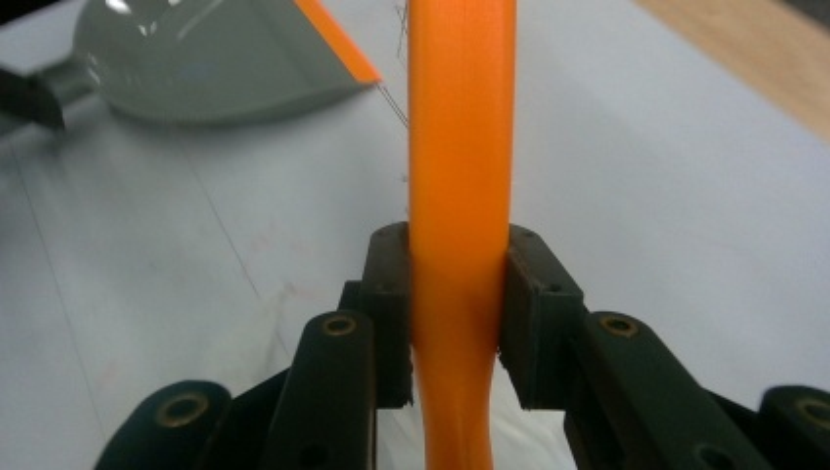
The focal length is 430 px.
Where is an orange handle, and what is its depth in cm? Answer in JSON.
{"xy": [462, 30], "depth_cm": 8.2}
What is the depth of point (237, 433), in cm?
6.1
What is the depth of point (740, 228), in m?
0.21
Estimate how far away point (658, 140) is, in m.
0.23
